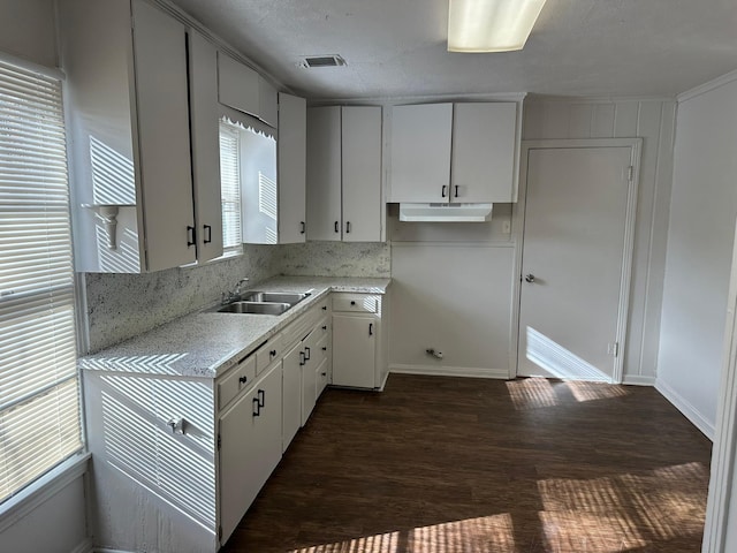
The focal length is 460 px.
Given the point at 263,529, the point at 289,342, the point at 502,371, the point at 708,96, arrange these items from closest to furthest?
the point at 263,529 → the point at 289,342 → the point at 708,96 → the point at 502,371

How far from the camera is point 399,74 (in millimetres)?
3150

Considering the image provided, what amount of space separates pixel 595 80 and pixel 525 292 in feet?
5.81

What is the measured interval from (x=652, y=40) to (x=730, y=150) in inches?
45.0

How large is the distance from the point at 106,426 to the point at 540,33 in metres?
2.81

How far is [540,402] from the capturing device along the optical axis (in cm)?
371

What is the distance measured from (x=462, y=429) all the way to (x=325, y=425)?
0.97 metres

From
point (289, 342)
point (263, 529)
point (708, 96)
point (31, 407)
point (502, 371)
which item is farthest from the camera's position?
point (502, 371)

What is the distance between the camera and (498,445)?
303 cm

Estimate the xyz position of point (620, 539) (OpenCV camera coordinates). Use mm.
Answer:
(1187, 1241, 2172)

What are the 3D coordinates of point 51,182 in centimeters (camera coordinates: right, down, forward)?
(-124, -37, 180)

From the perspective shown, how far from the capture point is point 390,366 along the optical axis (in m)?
4.39

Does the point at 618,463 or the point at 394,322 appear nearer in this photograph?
the point at 618,463

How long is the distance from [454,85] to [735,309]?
266cm

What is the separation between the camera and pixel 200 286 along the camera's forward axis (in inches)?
117

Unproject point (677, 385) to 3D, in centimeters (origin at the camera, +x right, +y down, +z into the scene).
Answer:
(246, 86, 366)

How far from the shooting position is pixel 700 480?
2645mm

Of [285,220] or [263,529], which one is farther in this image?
[285,220]

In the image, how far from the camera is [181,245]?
220cm

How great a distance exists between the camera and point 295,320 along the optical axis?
9.46 feet

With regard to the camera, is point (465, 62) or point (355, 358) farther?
point (355, 358)

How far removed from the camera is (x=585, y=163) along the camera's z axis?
390cm

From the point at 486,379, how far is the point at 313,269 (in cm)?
190
